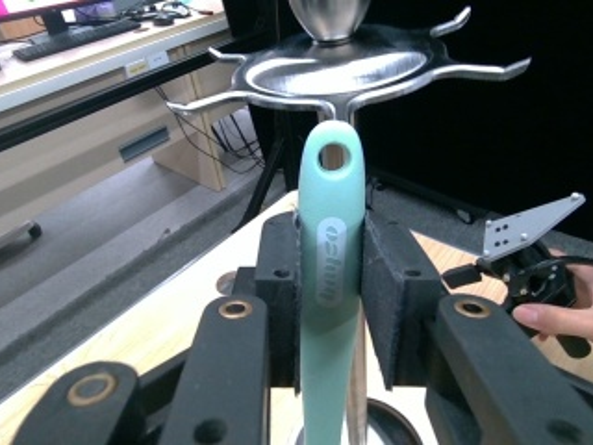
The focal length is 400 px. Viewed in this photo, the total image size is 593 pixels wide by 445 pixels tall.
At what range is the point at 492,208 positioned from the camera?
1.546 m

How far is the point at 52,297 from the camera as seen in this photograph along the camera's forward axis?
60.63 inches

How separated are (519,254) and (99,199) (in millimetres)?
2116

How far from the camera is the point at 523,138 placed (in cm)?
131.4

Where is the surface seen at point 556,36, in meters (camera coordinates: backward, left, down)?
(-1.090, -0.703, -0.504)

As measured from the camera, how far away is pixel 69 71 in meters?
1.278

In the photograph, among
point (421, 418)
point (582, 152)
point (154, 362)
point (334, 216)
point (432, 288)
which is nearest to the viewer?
point (432, 288)

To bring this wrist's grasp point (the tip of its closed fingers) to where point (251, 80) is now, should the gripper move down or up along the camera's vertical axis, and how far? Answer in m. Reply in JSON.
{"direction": "up", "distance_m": 0.062}

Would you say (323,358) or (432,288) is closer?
(432,288)

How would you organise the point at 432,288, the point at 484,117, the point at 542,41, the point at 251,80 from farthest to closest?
the point at 484,117 > the point at 542,41 > the point at 251,80 > the point at 432,288

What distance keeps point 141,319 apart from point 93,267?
1.250 meters

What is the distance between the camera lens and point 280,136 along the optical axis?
5.113ft

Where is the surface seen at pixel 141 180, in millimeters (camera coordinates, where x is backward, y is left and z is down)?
(-2188, 853, -230)

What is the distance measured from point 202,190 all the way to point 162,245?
16.87 inches

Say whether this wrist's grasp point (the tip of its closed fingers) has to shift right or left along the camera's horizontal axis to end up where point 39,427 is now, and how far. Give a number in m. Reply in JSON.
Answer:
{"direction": "left", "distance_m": 0.040}

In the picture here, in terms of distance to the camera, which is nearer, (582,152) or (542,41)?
(542,41)

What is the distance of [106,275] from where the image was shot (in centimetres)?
161.4

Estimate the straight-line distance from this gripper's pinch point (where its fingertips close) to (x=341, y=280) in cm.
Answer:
1.1

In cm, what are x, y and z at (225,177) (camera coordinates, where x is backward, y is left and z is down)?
(-212.0, 37.9, -24.1)

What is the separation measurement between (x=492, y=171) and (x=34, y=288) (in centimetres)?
182.5

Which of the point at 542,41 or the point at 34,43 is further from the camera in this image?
the point at 34,43

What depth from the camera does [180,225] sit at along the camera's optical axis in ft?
6.004

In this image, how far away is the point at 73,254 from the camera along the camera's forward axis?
1733 millimetres

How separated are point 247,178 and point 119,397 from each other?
2068 millimetres

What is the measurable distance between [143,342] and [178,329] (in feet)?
0.161

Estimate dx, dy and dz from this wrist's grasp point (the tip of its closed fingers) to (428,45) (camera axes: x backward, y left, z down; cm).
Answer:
(-4.7, -4.4, -7.7)

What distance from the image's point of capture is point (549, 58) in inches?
44.69
